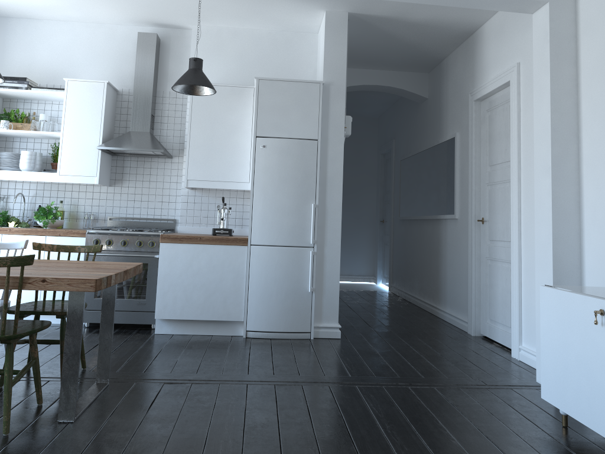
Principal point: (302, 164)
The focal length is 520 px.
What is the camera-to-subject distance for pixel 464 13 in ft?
16.5

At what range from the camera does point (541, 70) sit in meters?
3.73

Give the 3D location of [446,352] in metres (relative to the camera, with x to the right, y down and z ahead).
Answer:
(1.21, 1.58, 4.38)

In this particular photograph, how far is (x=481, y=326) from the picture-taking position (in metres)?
5.09

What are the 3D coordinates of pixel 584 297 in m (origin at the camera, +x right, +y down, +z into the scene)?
(1.38, 0.65, 2.55)

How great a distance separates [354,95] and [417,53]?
2.20m

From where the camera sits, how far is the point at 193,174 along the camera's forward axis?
505 cm

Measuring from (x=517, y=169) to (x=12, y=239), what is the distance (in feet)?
15.1

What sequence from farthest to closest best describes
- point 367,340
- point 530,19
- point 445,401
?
point 367,340
point 530,19
point 445,401

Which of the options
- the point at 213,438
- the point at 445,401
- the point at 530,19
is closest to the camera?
the point at 213,438

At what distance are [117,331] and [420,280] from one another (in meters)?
3.93

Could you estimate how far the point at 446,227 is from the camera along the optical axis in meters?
6.02

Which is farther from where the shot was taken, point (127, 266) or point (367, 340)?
point (367, 340)

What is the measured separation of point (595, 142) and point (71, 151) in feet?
14.9

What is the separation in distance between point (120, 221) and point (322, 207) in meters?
2.17

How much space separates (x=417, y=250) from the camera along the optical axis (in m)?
7.10

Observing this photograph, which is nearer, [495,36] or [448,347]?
[448,347]

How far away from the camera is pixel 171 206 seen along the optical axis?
5513mm

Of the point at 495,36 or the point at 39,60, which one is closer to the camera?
the point at 495,36

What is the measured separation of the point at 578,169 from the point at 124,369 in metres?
3.37

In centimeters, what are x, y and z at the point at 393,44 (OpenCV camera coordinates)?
(104, -138, 595)

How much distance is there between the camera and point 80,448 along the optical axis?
2299 mm

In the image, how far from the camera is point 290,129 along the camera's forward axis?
15.9 ft
